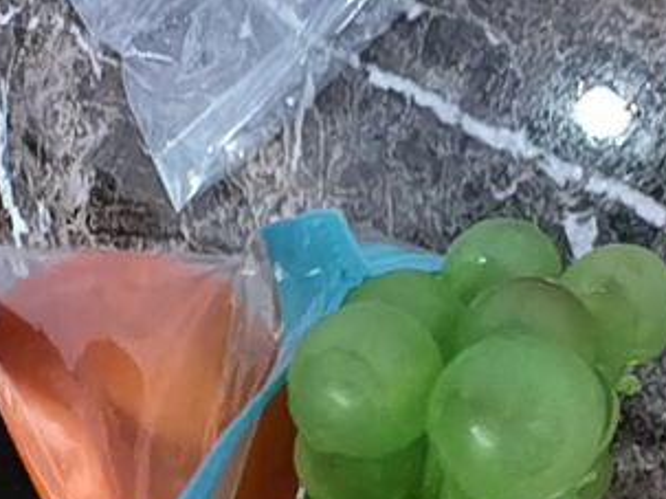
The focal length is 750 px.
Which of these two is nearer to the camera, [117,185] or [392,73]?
[392,73]

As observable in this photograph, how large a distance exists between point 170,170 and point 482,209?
117 mm

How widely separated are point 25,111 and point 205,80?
13.9 centimetres

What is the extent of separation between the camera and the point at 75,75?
334mm

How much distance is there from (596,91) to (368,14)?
8.4 cm

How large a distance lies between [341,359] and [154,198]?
0.213m

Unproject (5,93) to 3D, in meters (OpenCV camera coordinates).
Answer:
(-0.175, -0.081, 0.371)

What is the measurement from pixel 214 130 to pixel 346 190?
6.0 centimetres

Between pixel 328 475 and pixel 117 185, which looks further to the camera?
pixel 117 185

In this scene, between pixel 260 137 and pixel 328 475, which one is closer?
pixel 328 475

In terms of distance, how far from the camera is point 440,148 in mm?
218

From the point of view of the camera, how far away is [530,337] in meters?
0.077

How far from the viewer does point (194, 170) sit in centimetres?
26.0

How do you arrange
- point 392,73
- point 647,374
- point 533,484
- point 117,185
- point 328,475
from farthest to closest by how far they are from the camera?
point 117,185, point 392,73, point 647,374, point 328,475, point 533,484

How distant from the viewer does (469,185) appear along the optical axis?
8.27 inches

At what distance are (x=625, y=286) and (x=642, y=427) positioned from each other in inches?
3.67

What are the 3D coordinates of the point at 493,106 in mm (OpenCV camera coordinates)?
(46, -41, 210)

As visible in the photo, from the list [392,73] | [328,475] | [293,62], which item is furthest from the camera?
[293,62]

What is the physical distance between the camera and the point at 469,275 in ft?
0.351

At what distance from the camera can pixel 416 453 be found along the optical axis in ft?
0.289

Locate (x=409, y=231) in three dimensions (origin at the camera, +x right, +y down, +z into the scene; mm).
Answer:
(22, -5, 219)

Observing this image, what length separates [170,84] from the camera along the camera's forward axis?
0.278 meters

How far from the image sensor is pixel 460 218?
210 mm
